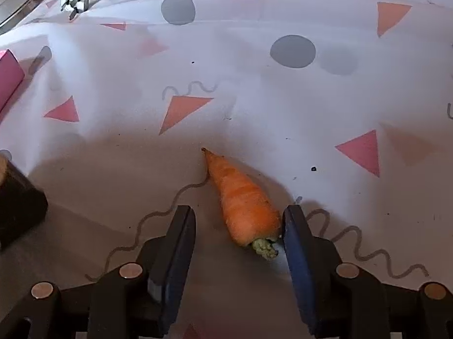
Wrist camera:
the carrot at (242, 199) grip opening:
2.0 cm
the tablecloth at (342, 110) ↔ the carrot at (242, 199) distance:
8.1 cm
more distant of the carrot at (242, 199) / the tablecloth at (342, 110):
The tablecloth
